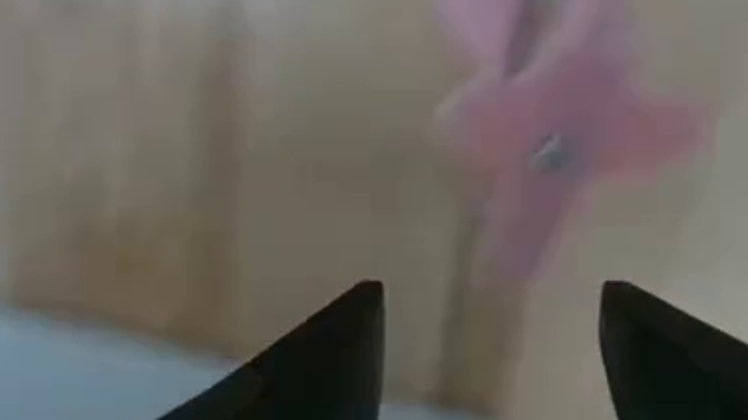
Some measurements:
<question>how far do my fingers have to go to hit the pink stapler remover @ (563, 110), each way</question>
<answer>1.3 cm to the right; 2.9 cm up; 2.2 cm forward.</answer>
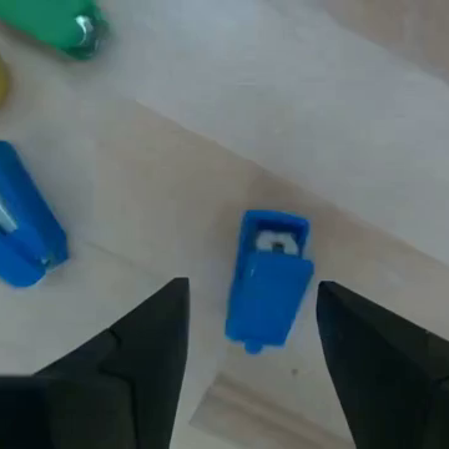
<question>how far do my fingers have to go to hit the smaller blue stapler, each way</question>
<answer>0.2 cm to the right; 0.9 cm up; 0.8 cm back.</answer>
